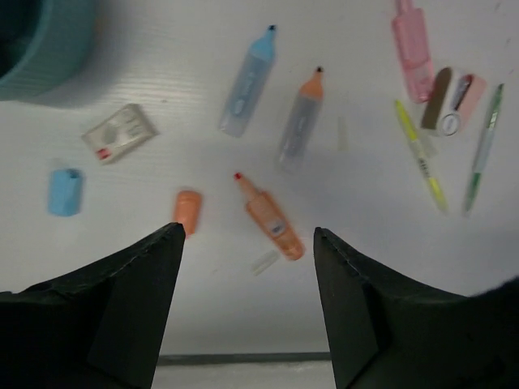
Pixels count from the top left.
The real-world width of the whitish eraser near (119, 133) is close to 0.034 m.
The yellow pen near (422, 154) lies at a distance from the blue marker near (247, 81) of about 0.196 m.
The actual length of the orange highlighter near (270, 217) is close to 0.114 m.
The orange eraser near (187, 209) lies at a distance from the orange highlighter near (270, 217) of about 0.082 m.
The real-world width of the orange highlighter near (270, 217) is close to 0.029 m.
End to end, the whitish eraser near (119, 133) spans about 0.056 m.
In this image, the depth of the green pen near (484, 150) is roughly 0.342 m.
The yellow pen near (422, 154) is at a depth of 0.332 m.
